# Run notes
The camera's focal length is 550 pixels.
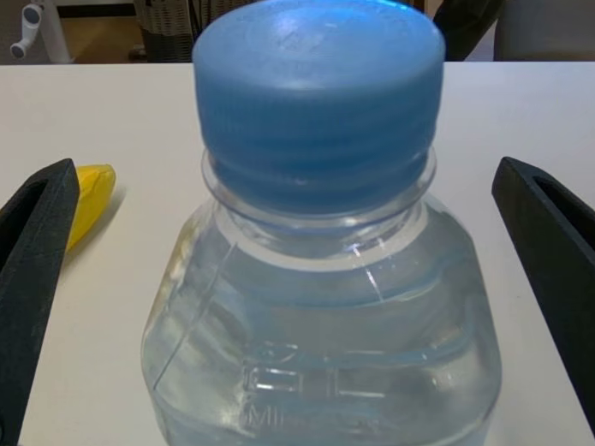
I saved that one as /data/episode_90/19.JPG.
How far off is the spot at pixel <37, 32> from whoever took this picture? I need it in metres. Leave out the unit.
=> 1.189
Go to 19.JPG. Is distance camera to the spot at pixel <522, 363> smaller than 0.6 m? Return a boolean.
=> true
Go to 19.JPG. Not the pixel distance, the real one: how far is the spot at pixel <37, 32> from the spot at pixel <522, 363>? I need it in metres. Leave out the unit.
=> 1.271
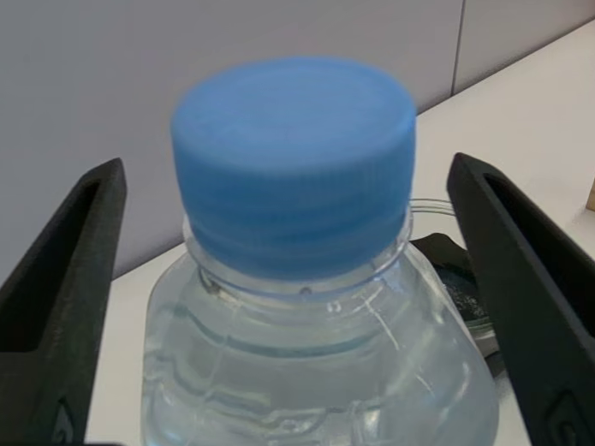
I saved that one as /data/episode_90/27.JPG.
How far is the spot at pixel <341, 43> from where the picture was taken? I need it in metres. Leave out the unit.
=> 0.344
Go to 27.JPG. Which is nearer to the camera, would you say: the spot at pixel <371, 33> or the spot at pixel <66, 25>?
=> spot at pixel <66, 25>
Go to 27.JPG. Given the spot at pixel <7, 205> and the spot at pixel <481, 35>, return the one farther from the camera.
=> spot at pixel <481, 35>
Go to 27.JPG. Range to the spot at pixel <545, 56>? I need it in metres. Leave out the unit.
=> 0.504
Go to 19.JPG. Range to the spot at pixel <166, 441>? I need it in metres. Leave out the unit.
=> 0.210
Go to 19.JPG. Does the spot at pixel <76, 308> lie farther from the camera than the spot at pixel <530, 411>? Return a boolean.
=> true
